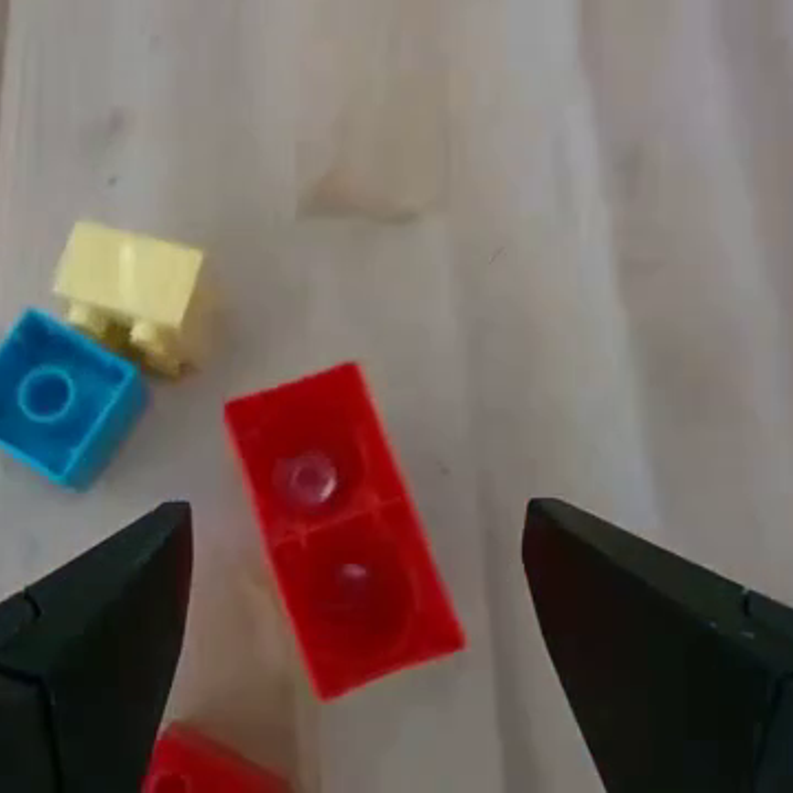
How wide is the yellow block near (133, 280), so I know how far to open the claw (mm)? 33 mm.
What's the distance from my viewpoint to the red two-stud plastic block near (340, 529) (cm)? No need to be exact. 15 cm.
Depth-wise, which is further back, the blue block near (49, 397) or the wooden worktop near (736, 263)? The wooden worktop.
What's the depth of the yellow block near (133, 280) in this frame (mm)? 164 mm.
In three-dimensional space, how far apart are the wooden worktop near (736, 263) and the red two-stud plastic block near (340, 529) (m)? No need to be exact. 0.15 m.
